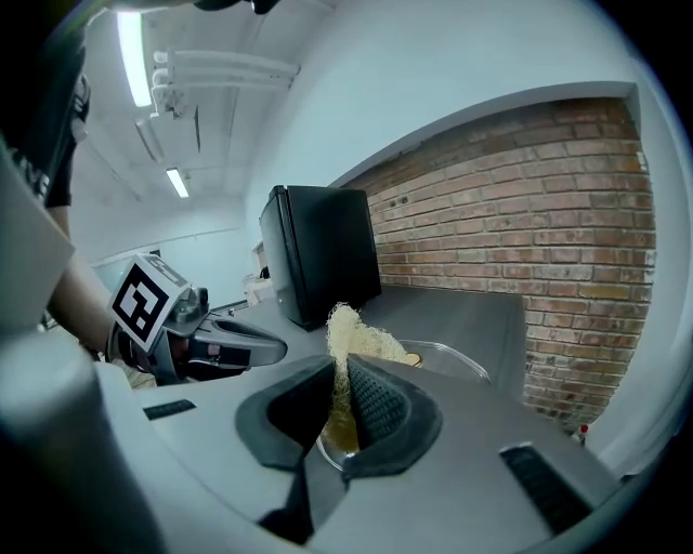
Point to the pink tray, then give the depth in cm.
no pink tray in view

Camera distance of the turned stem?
turned stem not found

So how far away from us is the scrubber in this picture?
11.2cm

